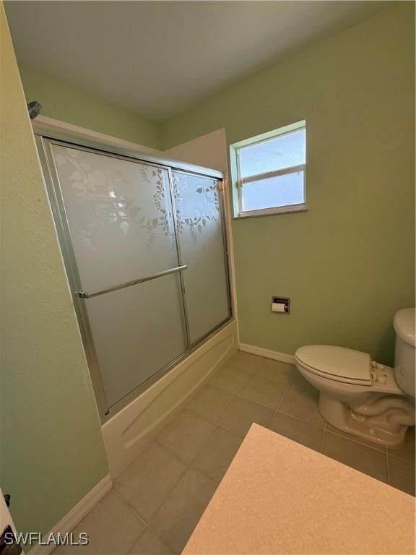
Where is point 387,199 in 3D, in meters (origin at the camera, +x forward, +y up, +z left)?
(1.36, 0.49, -1.12)

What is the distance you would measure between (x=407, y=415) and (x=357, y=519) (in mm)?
1202

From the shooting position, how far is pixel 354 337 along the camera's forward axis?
1.64 m

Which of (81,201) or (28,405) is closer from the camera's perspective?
(28,405)

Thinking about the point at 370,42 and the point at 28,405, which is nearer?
the point at 28,405

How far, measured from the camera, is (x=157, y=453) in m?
1.30

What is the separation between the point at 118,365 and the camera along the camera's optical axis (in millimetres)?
1207

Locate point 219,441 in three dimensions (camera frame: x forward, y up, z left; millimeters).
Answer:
(1345, -1015, -69)

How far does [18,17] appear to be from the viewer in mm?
1053

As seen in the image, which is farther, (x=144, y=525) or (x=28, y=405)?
(x=144, y=525)

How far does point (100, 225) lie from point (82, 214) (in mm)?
92

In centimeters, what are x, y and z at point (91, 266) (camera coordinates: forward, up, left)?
(107, 6, 58)

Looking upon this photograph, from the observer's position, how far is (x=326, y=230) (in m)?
1.59

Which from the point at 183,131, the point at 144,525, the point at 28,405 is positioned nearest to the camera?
the point at 28,405

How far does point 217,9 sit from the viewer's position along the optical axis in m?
1.12

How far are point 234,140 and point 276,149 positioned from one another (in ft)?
1.15

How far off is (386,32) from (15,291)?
224 centimetres

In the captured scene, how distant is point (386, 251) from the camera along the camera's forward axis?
1418 mm

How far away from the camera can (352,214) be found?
4.86 feet

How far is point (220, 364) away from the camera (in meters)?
2.03

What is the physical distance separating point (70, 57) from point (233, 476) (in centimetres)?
214

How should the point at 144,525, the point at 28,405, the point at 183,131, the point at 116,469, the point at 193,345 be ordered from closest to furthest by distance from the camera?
the point at 28,405 < the point at 144,525 < the point at 116,469 < the point at 193,345 < the point at 183,131

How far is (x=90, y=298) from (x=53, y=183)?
524 millimetres
